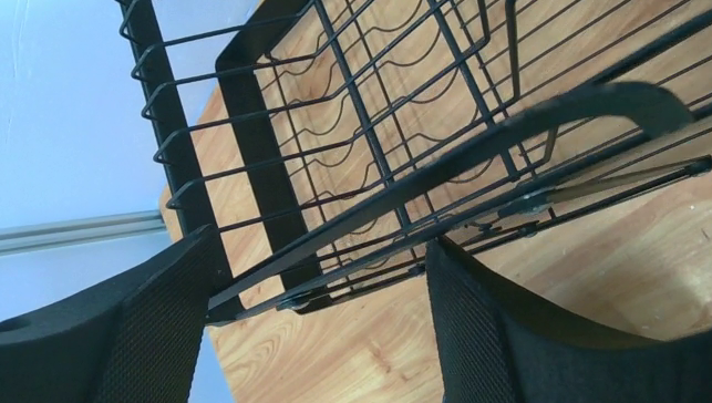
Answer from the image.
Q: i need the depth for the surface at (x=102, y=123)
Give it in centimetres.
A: 61.2 cm
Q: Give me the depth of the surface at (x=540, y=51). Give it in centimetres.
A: 33.6 cm
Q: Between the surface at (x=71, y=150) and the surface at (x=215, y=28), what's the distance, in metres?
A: 0.262 m
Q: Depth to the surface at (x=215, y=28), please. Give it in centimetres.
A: 57.0 cm
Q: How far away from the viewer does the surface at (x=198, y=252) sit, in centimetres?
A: 12.2 cm
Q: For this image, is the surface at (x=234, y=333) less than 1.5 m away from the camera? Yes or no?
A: yes
